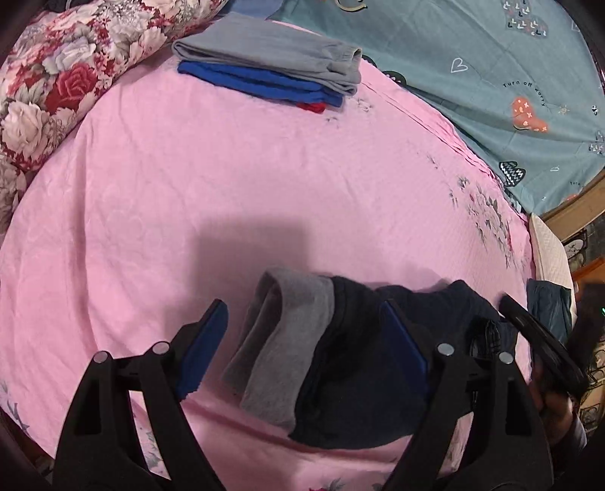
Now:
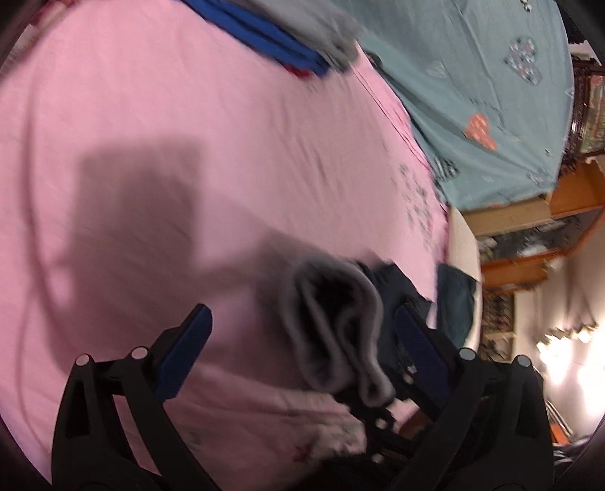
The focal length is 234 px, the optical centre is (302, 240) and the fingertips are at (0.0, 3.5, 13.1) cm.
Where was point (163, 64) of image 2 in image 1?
[181, 126]
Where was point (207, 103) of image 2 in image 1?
[221, 150]
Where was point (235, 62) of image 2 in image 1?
[243, 112]
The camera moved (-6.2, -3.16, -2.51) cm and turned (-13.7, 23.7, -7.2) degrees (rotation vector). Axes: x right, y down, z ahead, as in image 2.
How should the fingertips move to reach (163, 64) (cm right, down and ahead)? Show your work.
Match in image 1: (181, 126)
Lens distortion: large, but it mostly cancels out here
With the camera's turn undone = (181, 126) rotated by (13.7, -23.7, 7.2) degrees = (-11, -70)
Shift in x = -11 - 163 = -174 px
Pixels from centre = -11 - 302 = -313 px
Depth = (focal length * move right - pixels from centre * move ahead) / shift = (234 * (-6.2) - (-313) * (-2.51)) / (-174) = (-1450.8 - 785.63) / (-174) = -2236.43 / (-174) = 12.9 cm
Right of the camera ≈ -11.9 cm
Down from the camera ≈ -15.1 cm
From the fingertips = (right, down, depth) - fingertips = (-11.9, -15.1, 12.9) - (0.0, 3.5, 13.1) = (-11.9, -18.6, -0.2) cm
Would closing now pinch that exact spot? no
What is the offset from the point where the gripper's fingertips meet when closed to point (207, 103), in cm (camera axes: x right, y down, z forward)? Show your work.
Match in image 1: (221, 150)
Lens distortion: large, but it mostly cancels out here
With the camera's turn undone = (221, 150) rotated by (13.7, -23.7, 7.2) degrees = (80, 12)
Shift in x = 80 - 207 = -127 px
Pixels from centre = 80 - 302 = -222 px
Depth = (focal length * move right - pixels from centre * move ahead) / shift = (234 * (-6.2) - (-222) * (-2.51)) / (-127) = (-1450.8 - 557.22) / (-127) = -2008.02 / (-127) = 15.8 cm
Right of the camera ≈ -7.9 cm
Down from the camera ≈ -11.4 cm
From the fingertips = (right, down, depth) - fingertips = (-7.9, -11.4, 15.8) - (0.0, 3.5, 13.1) = (-7.9, -14.9, 2.7) cm
Would closing now pinch that exact spot? no
